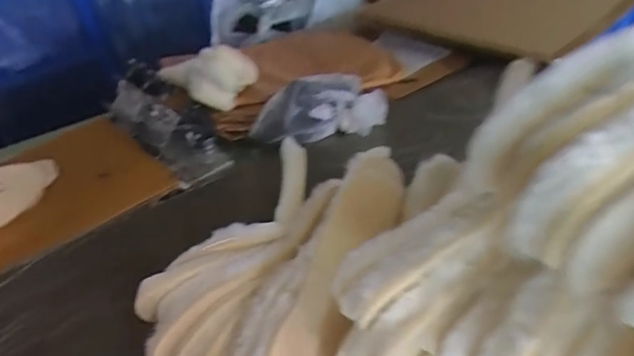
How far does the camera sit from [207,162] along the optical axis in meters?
0.812

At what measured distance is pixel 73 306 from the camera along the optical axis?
56.4cm

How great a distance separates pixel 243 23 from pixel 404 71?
29.22 inches

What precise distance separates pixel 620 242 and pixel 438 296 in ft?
0.434

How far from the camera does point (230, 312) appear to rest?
0.444 m

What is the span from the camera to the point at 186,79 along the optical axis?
2.603ft

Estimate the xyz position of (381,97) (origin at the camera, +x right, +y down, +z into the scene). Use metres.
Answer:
(0.117, -0.146, 0.820)

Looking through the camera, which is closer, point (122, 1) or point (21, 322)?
point (21, 322)

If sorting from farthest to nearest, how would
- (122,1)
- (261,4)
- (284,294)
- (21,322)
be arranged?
(122,1)
(261,4)
(21,322)
(284,294)

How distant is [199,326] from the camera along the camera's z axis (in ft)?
1.448

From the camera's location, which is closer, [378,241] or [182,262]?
[378,241]

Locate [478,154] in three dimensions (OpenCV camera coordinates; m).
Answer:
(0.088, -0.013, 0.246)

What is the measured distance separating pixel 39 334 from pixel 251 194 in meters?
0.340

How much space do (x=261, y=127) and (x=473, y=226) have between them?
0.578 meters

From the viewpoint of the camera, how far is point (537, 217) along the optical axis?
0.649ft

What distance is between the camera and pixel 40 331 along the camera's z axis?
1.819 feet

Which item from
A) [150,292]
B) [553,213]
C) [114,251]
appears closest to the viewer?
[553,213]

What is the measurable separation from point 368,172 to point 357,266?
0.574 ft

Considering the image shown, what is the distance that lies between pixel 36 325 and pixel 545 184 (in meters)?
0.597

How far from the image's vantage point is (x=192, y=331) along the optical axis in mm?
438

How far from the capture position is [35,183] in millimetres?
724

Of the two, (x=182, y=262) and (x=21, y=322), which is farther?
(x=21, y=322)

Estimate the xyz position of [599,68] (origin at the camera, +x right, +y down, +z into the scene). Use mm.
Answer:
(140, -54, 224)
